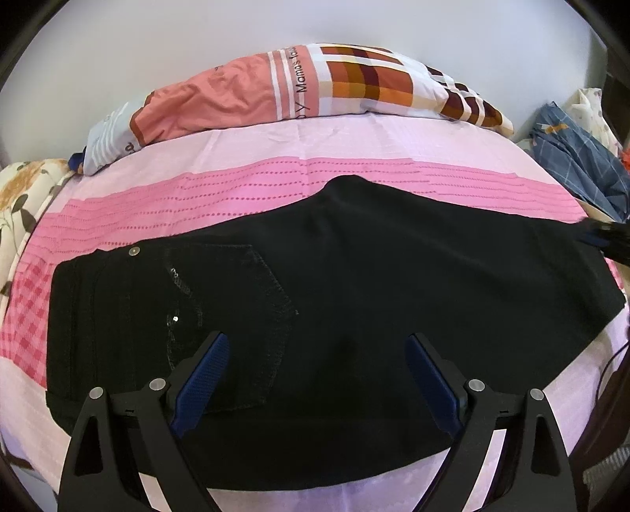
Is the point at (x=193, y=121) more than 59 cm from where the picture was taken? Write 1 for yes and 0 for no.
0
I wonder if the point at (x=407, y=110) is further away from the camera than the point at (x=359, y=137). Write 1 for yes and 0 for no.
1
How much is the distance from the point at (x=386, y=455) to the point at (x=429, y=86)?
57.6 cm
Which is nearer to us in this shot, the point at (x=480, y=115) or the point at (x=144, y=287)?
the point at (x=144, y=287)
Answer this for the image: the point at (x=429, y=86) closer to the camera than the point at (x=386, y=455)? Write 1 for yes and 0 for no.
0
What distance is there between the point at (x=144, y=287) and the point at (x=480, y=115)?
69.2 cm
